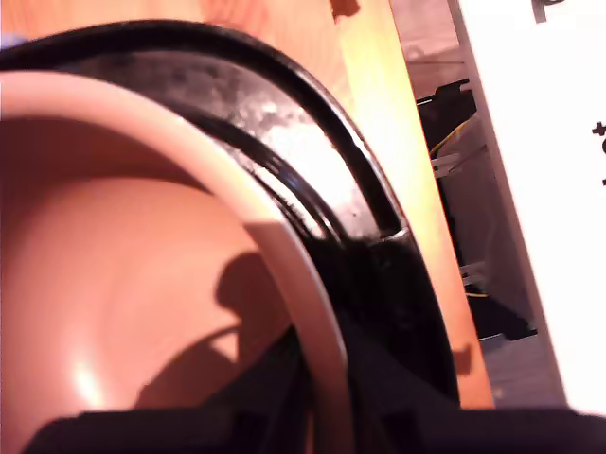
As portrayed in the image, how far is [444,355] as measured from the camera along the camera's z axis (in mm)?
123

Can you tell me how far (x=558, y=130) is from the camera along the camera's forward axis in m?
0.28

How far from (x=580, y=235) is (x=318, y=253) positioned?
9.23 inches

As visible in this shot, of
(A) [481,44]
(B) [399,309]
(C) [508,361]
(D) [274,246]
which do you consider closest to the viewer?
(D) [274,246]

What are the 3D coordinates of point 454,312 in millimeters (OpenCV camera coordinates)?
(102, 61, 298)

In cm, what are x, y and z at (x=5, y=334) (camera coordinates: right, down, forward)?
(-10.0, 3.6, 14.3)

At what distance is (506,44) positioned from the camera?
0.913ft

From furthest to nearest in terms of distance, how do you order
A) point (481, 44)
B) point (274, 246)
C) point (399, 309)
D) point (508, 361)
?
point (508, 361), point (481, 44), point (399, 309), point (274, 246)

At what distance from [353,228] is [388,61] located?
0.664 ft

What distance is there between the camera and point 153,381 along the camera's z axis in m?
0.16

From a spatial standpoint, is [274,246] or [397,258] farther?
[397,258]

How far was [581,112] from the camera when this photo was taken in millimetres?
280

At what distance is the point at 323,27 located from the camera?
0.954ft

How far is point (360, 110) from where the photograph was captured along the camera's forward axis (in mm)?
292

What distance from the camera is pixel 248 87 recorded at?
0.423ft

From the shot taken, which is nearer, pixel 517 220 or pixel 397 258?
pixel 397 258

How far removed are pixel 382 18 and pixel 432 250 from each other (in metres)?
0.16

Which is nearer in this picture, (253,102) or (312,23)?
(253,102)

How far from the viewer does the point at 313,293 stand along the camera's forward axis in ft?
0.30

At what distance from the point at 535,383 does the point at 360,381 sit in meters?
1.27

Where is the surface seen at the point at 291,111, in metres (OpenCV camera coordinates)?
(-0.005, -0.034, 0.128)

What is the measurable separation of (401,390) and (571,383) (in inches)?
10.31

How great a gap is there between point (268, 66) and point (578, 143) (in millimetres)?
242
